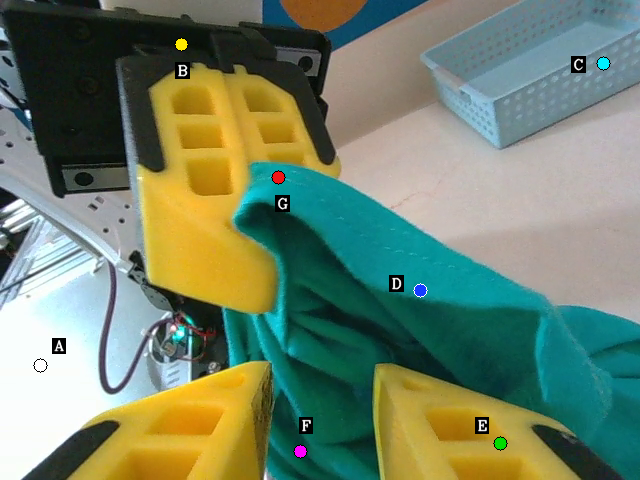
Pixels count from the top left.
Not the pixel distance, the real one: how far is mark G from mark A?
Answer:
715 millimetres
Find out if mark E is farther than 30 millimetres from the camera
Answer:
yep
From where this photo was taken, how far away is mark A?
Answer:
615 millimetres
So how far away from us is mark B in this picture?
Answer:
116 millimetres
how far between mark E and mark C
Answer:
569 millimetres
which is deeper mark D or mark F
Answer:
mark F
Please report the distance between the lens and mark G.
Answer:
84 millimetres
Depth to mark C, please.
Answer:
466 millimetres
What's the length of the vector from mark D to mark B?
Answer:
100 millimetres
